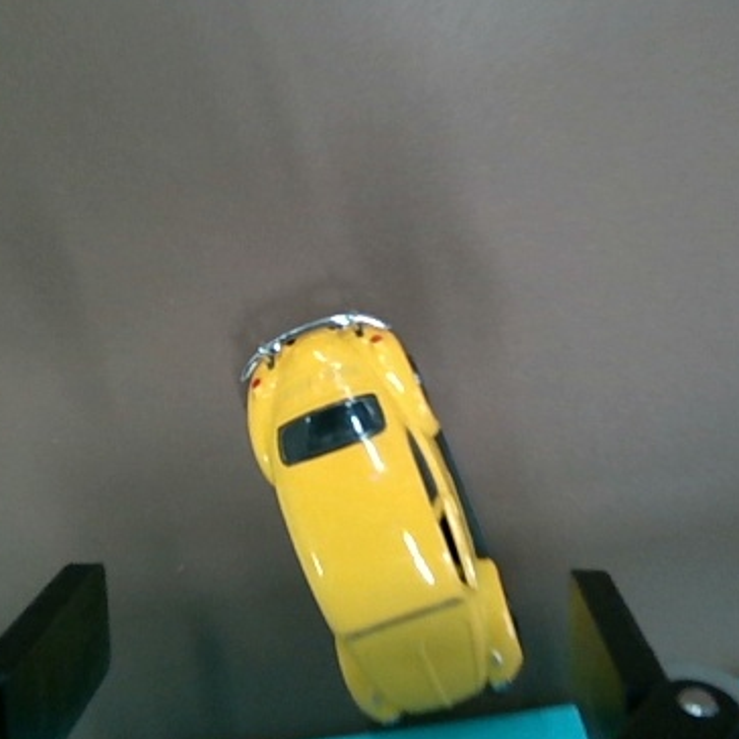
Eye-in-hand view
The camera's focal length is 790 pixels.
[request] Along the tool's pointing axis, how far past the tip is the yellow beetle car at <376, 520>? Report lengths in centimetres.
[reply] approx. 2.7 cm
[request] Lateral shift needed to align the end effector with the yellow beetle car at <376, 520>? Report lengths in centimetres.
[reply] right by 0.6 cm
